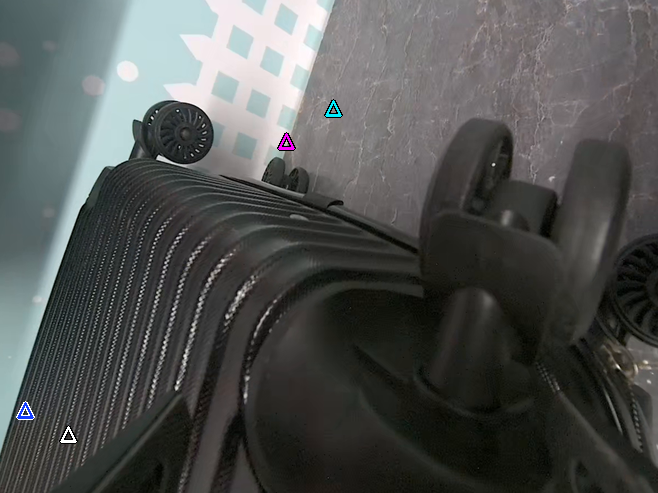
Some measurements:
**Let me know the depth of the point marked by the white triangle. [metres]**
0.225 m

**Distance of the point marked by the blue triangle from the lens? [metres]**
0.324 m

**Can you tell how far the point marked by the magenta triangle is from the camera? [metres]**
0.514 m

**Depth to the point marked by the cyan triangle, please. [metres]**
0.437 m

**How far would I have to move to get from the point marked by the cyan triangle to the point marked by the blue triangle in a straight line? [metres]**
0.380 m

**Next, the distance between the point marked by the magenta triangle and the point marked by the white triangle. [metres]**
0.380 m

